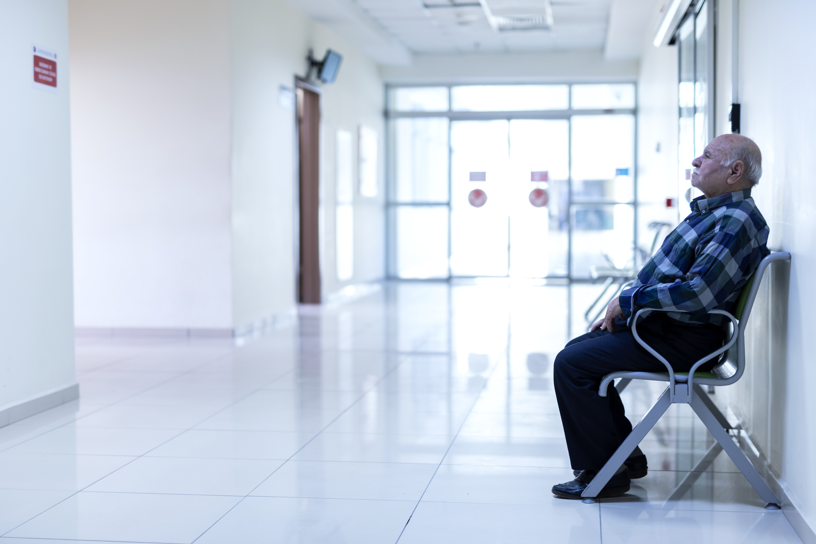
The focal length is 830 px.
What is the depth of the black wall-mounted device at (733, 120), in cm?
381.8
